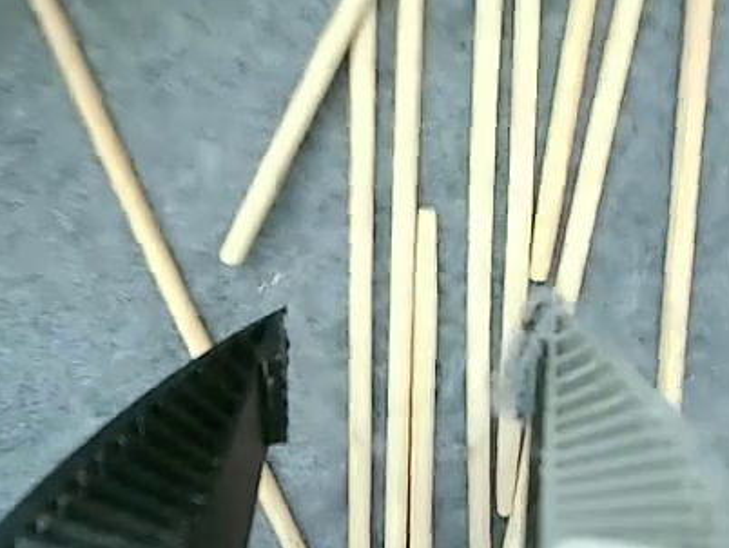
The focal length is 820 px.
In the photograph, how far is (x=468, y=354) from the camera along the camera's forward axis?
0.631ft

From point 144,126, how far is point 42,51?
0.028 metres

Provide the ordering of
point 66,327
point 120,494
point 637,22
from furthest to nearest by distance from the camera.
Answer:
point 66,327 → point 637,22 → point 120,494

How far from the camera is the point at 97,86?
0.584 ft

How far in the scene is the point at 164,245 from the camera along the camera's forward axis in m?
0.187

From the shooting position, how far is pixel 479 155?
0.580 feet

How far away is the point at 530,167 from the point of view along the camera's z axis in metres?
0.178

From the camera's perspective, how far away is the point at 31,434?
207mm

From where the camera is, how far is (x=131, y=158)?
0.598 feet

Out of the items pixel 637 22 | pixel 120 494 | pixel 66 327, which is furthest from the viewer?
pixel 66 327

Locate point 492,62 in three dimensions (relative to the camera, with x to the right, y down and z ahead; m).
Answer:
(0.027, -0.045, 0.171)

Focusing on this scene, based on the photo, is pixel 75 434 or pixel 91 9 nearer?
pixel 91 9

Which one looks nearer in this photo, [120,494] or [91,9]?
[120,494]

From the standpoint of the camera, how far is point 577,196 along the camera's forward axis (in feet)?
0.588

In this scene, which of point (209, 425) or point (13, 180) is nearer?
point (209, 425)

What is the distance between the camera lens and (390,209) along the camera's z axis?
18.2cm

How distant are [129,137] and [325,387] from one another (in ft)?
0.244

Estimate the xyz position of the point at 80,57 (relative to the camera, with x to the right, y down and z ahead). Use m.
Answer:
(-0.063, -0.048, 0.176)

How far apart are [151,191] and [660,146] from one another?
0.113 metres

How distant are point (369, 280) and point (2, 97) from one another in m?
0.093

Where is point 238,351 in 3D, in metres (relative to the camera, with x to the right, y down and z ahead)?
(-0.019, 0.012, 0.124)

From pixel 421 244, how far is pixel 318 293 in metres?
0.027

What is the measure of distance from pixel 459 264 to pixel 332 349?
0.036 meters
